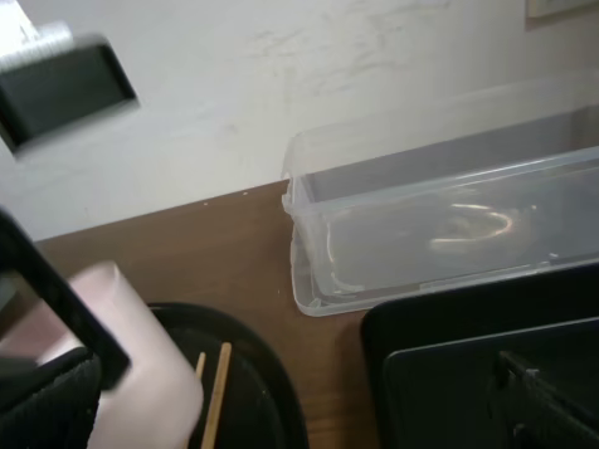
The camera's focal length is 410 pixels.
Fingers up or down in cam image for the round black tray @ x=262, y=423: down
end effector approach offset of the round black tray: 119 millimetres
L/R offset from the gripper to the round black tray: 20 millimetres to the left
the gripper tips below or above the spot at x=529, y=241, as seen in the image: below
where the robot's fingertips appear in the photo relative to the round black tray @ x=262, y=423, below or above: above
